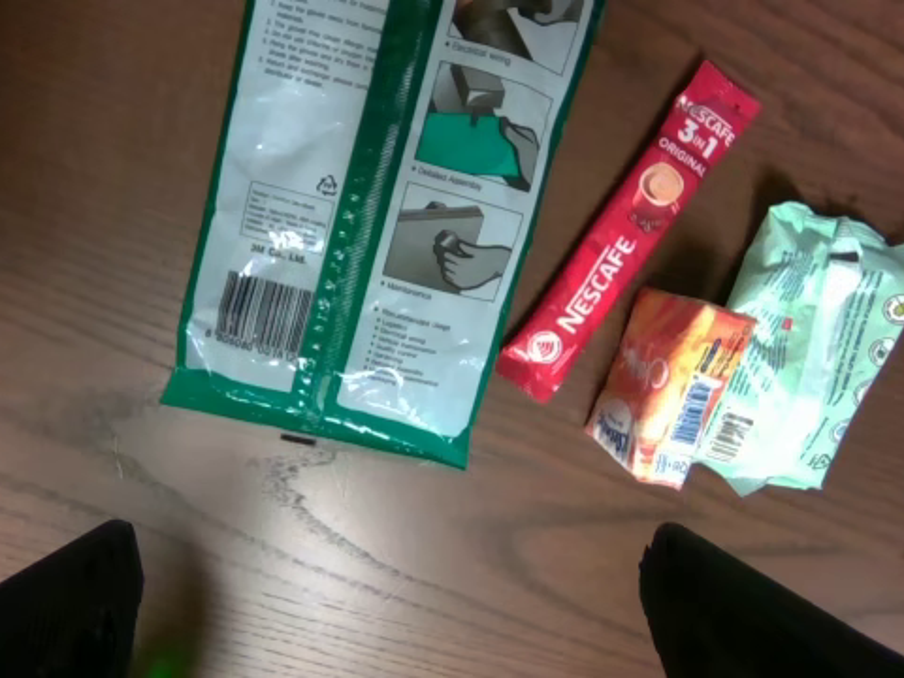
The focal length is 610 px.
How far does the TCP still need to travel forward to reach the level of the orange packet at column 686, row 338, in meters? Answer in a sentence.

Along where the gripper points, the separation between its tips and the orange packet at column 686, row 338 is 0.138 m.

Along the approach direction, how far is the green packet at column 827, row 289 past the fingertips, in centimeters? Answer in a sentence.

The forward offset of the green packet at column 827, row 289 from the gripper's fingertips along the gripper's pointing direction is 17.2 cm.

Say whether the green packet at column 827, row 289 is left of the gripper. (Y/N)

N

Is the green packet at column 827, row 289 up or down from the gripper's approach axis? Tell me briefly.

It's down in the gripper's frame.

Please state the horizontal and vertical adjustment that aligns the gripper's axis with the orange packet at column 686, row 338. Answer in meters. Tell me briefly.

Go 0.114 m right and 0.029 m down.

